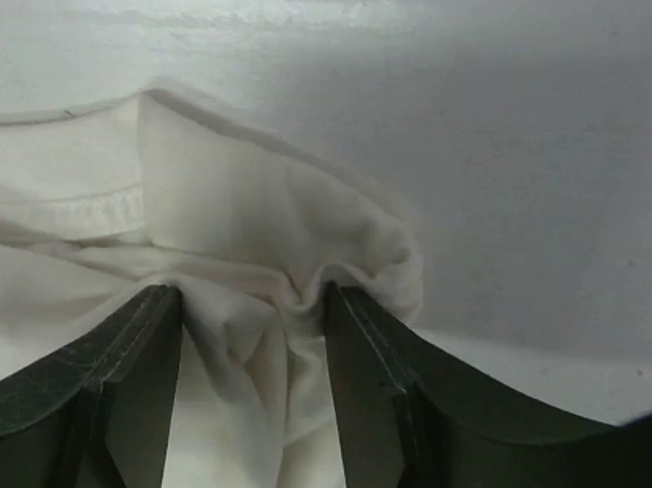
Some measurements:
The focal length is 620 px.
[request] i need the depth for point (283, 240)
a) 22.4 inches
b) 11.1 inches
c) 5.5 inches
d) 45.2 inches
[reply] c
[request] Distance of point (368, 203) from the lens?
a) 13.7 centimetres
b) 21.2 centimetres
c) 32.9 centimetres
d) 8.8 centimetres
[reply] a
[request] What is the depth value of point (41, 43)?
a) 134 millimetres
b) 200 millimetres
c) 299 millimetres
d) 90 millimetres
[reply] a
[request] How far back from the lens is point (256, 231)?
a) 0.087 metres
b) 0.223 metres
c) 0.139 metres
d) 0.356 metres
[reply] c
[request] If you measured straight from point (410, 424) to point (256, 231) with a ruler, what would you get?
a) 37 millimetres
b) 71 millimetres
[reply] b
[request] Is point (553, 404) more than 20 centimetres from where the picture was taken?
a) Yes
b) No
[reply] b
